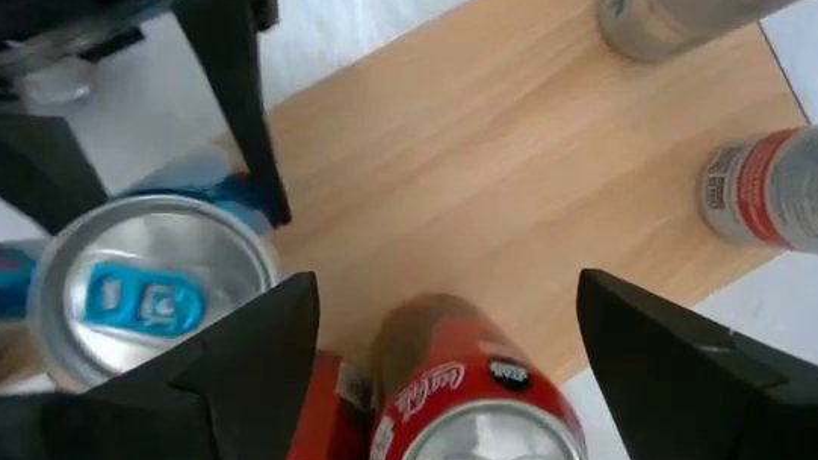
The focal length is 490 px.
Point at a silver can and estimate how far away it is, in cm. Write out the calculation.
Location: (158, 262)
Edges: (33, 329), (244, 223)
Apparent size = √((244 - 33)² + (329 - 223)²) = 236 px
Actual size ≈ 5.2 cm
Depth = focal length × actual size / apparent size = 490 × 5.2 / 236 = 10.8 cm
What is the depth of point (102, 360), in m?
0.110
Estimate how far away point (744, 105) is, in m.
0.256
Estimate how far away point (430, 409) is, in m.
0.134
